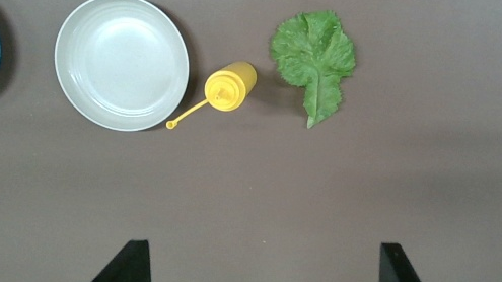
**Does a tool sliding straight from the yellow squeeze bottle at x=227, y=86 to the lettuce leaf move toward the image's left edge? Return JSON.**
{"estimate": "no"}

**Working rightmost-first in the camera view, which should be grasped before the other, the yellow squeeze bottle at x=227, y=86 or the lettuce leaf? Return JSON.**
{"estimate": "the lettuce leaf"}

